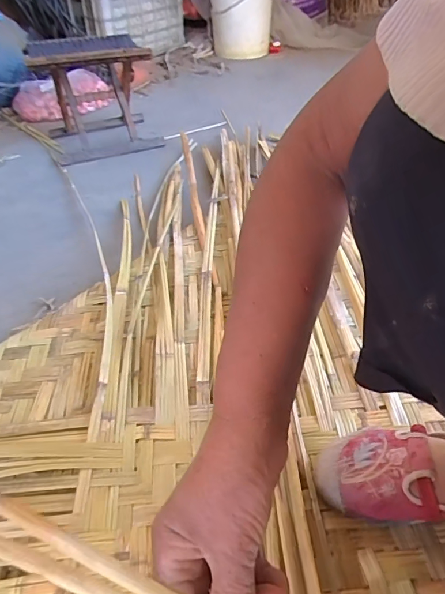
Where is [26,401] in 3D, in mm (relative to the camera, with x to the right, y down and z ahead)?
(-251, 134, 514)

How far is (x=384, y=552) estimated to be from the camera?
389 mm

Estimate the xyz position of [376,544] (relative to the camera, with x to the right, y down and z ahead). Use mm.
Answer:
(151, 243, 394)

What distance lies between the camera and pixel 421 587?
0.365m

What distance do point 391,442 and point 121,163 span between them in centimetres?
94.6

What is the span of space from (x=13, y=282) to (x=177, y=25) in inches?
62.38

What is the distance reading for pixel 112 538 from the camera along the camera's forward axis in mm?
391

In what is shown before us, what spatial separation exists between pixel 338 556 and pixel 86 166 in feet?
3.249

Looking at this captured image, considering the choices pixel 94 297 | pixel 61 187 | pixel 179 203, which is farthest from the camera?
pixel 61 187

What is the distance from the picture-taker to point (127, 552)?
0.385 meters

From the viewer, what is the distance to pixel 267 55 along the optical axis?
1.806 metres

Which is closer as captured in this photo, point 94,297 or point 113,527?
point 113,527

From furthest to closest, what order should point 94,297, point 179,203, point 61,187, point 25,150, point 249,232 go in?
point 25,150
point 61,187
point 179,203
point 94,297
point 249,232

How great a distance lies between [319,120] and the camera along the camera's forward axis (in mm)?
274

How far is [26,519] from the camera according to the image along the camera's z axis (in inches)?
7.84

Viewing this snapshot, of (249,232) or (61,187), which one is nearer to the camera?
(249,232)

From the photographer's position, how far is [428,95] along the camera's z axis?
0.154m

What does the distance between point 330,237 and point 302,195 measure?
1.46 inches

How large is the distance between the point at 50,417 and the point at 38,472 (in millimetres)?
80

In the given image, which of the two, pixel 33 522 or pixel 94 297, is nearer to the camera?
pixel 33 522

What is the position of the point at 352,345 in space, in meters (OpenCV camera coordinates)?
(0.183, 0.068, 0.566)

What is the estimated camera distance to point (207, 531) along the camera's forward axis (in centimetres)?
21.4

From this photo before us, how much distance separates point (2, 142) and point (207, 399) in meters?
1.024
